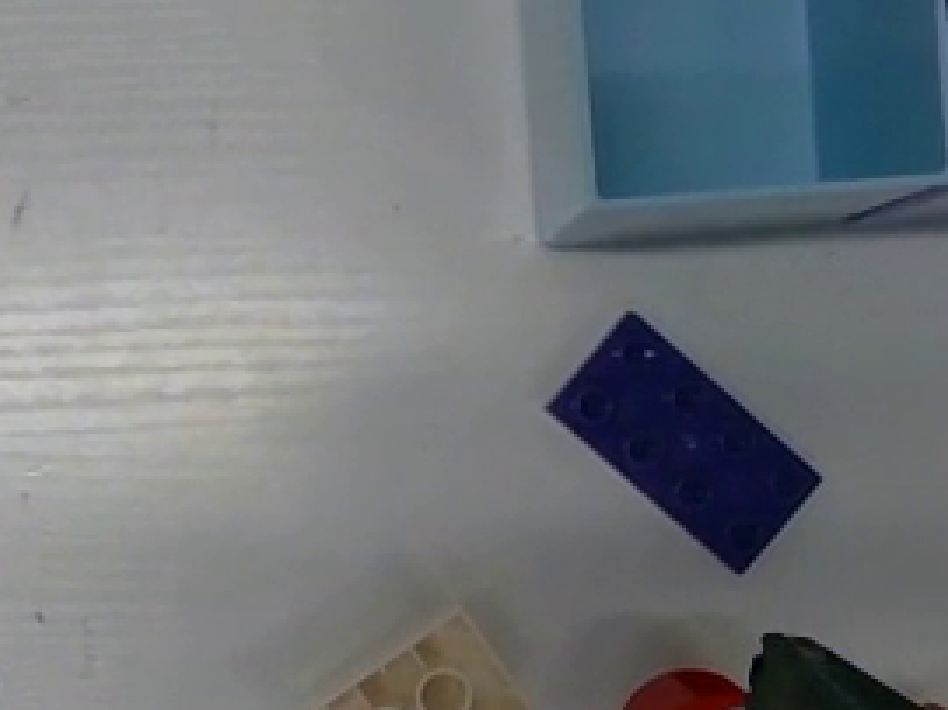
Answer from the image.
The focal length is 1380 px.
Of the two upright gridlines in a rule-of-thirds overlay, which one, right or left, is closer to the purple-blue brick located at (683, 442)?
Right
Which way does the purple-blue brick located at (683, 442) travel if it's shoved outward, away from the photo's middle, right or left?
Right
